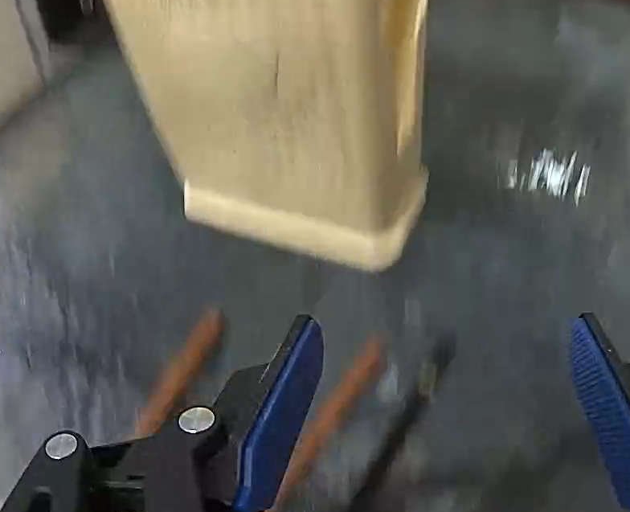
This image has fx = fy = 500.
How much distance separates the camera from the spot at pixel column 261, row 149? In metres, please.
Its depth is about 0.219 m.
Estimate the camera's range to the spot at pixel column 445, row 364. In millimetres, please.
The spot at pixel column 445, row 364 sits about 199 mm away.
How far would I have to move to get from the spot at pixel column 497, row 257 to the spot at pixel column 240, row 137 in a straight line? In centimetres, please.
Estimated: 13.5 cm.
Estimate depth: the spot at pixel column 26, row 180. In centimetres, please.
About 35.3 cm from the camera.
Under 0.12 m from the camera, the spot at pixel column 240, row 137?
no
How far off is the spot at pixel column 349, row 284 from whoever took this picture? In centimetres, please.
About 23.5 cm from the camera.
